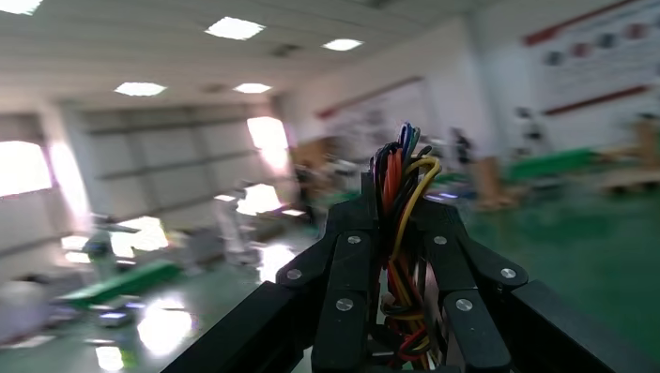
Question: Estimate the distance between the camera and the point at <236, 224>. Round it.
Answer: About 8.1 m

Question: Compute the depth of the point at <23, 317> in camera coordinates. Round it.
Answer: About 6.8 m

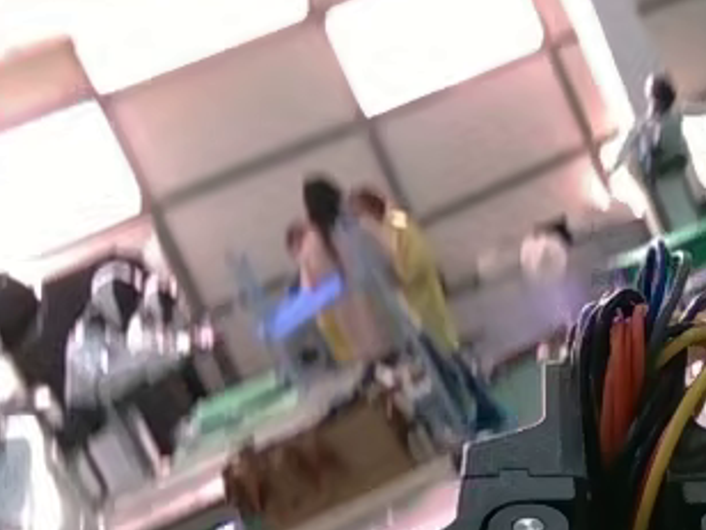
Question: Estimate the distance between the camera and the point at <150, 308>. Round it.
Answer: About 4.9 m

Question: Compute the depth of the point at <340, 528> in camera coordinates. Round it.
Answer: About 1.6 m

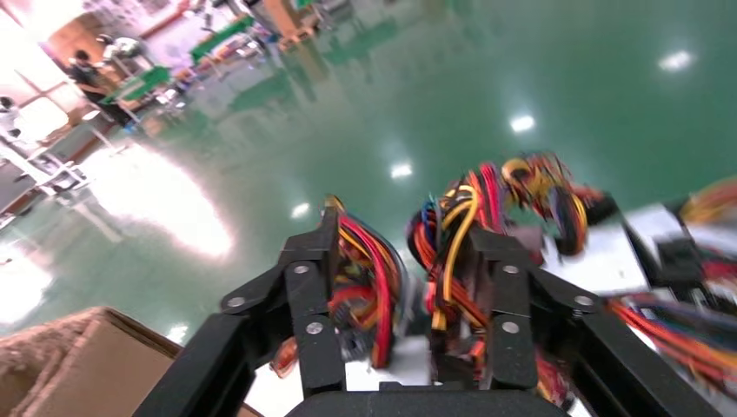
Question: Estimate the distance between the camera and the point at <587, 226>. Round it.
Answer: About 0.3 m

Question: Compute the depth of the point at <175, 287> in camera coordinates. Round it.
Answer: About 2.3 m

